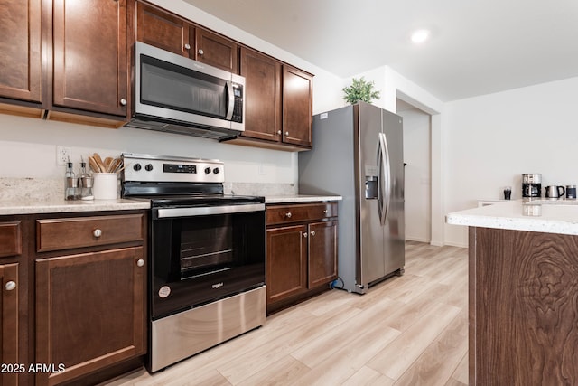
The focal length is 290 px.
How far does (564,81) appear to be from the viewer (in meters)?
3.92

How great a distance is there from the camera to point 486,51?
3078 mm

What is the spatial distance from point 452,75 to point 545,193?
2.07 m

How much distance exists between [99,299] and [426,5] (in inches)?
117

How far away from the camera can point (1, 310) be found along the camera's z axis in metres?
1.14

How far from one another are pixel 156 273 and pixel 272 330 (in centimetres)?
91

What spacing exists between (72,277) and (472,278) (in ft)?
5.28

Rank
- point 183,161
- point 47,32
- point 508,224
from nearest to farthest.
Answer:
point 508,224
point 47,32
point 183,161

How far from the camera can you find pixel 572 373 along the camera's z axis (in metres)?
0.76

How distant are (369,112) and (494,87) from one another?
2790 mm

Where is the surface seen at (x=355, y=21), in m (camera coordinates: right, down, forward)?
(0.57, -1.48, 2.48)

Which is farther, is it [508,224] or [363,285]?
[363,285]

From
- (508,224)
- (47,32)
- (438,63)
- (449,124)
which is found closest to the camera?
(508,224)

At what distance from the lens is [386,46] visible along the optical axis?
2.93m

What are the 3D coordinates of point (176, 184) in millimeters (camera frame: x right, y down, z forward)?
(-819, -59, 2096)

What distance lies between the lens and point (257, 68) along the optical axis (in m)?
2.42

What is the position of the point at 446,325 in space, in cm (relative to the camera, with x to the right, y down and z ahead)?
(112, 94, 204)

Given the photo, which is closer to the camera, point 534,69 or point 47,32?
point 47,32

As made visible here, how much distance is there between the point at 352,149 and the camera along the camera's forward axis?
8.66 ft

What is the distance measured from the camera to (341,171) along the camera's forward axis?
108 inches

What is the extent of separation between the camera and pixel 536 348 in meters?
0.81

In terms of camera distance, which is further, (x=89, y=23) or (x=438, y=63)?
(x=438, y=63)

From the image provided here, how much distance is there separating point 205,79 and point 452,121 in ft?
14.5
